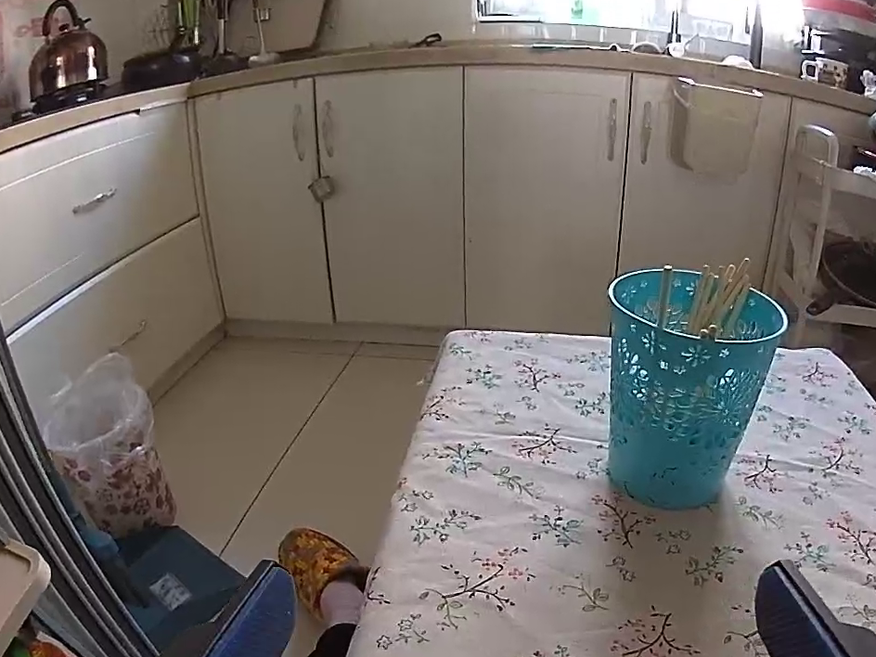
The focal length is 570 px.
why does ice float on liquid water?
water expands as it freezes, so ice is less dense than liquid water.
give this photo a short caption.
a kitchen with cream cabinets and a cloth-covered table
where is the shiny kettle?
the kettle is on the stove at the left end of the counter.
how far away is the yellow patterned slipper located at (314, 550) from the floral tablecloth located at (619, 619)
60.2 cm
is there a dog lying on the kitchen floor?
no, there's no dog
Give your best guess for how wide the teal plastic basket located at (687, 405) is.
11.2 cm
